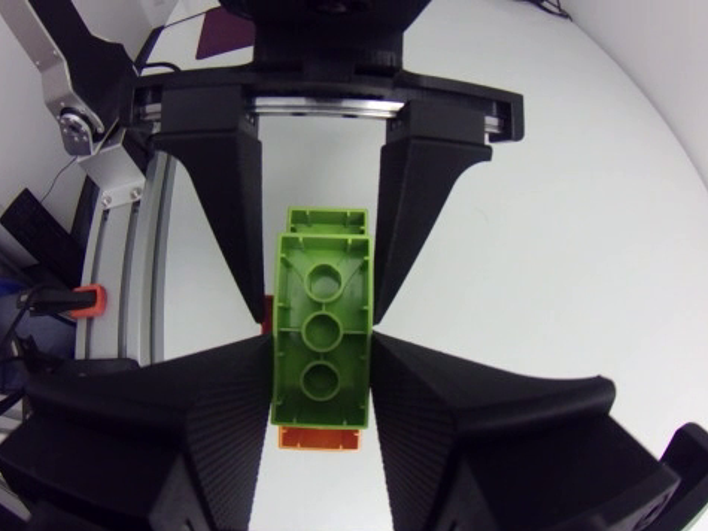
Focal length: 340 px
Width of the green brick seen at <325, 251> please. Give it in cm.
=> I'd say 3.4 cm.
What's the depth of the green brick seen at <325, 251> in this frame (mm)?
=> Looks like 123 mm.
